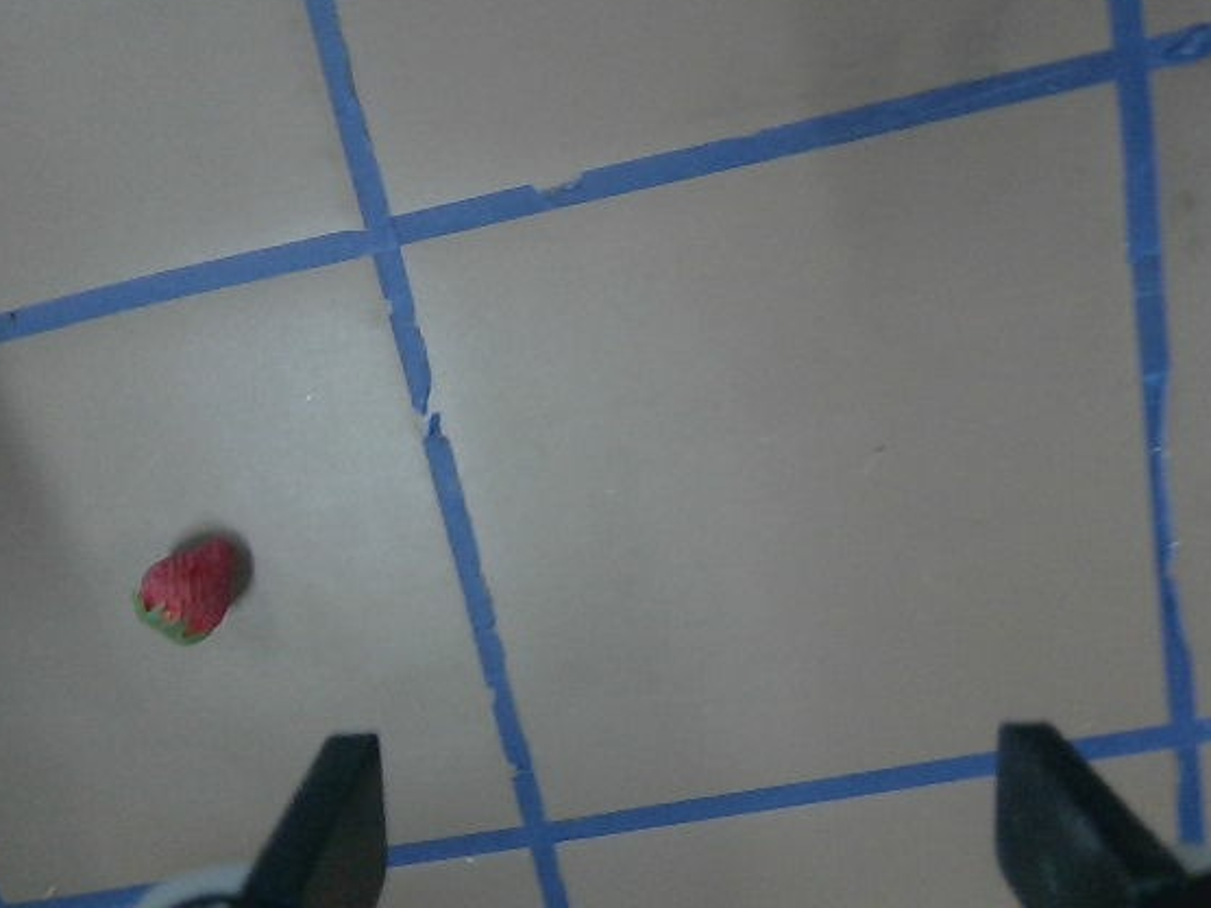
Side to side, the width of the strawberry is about 29 mm.
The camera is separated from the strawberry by 352 mm.
